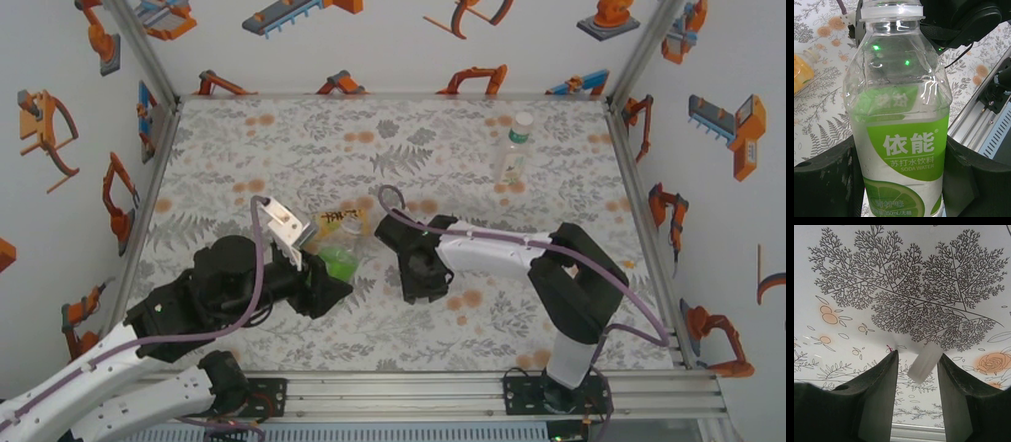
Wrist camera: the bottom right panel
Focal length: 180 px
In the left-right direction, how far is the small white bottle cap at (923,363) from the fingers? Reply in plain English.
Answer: Lining my fingers up with the small white bottle cap at (923,363) takes a sideways move of 0.005 metres to the right.
